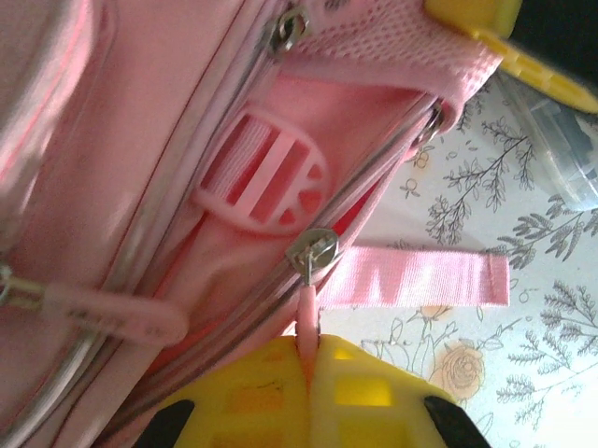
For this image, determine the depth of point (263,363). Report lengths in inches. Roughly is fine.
In camera coordinates, point (263,363) has a depth of 3 inches.

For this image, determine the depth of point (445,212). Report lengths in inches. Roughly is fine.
In camera coordinates, point (445,212) has a depth of 7 inches.

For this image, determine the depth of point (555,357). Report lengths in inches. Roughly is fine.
In camera coordinates, point (555,357) has a depth of 8 inches.

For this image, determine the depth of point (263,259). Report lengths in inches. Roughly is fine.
In camera coordinates, point (263,259) has a depth of 5 inches.

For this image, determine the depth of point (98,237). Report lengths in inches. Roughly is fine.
In camera coordinates, point (98,237) has a depth of 4 inches.

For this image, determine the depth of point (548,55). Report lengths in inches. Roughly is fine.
In camera coordinates, point (548,55) has a depth of 4 inches.

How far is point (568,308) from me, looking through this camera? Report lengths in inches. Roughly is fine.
Measured from the camera, point (568,308) is 8 inches away.

